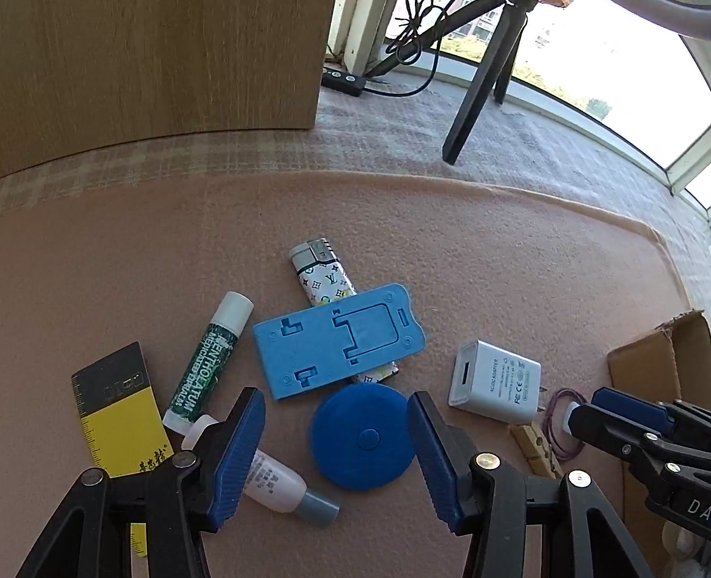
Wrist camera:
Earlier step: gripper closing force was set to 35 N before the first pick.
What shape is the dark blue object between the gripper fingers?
Round, like a disc

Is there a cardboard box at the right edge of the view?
Yes, partly in view

What's the distance to the lighter at x=321, y=270 from the camera position? Reply in plain English.
Maybe 170 mm.

What's nearer the camera in this picture, the spot at pixel x=590, y=121 or the round blue tape measure at x=361, y=441? Reply in plain English.
That's the round blue tape measure at x=361, y=441.

I'd like to know how much farther the spot at pixel x=264, y=86 is than the lip balm at x=210, y=361 from where the camera is. Reply in plain English.
Something like 61 mm.

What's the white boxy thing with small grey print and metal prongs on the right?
A charger plug

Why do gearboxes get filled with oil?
The oil cuts friction and wear between the gear teeth and helps carry away heat.

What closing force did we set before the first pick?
The closing force was set to 35 N.

In terms of distance from the camera, by what margin does the blue phone stand at x=339, y=345 exceed the spot at x=276, y=484? Reply in plain English.
Roughly 37 mm farther from the camera.

